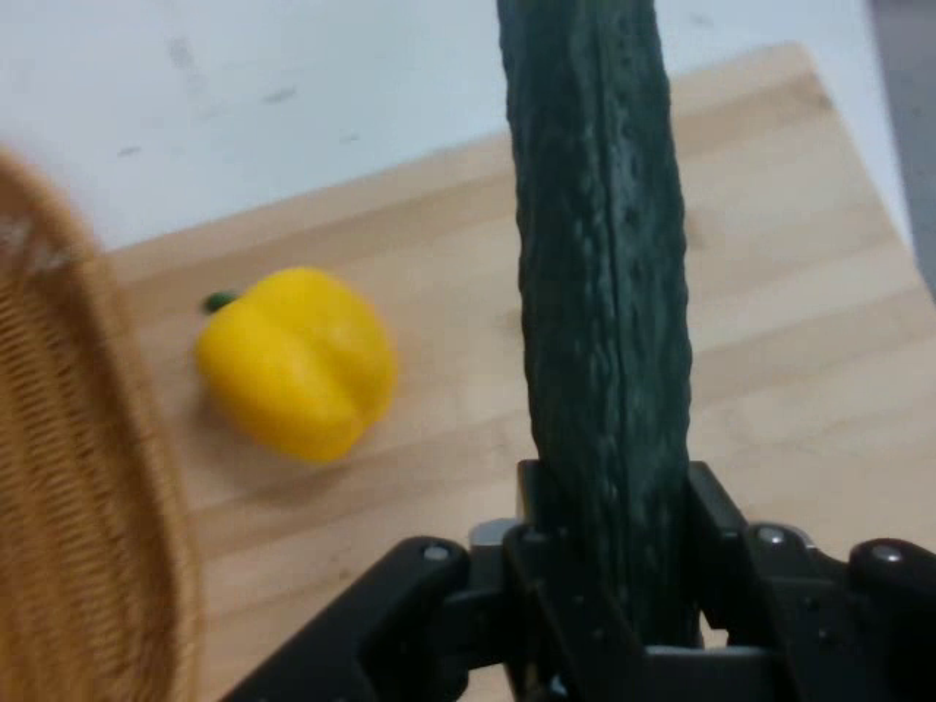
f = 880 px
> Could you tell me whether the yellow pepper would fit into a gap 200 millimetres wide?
Yes
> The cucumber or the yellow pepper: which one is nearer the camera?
The cucumber
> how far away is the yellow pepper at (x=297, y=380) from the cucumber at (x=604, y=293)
220 millimetres
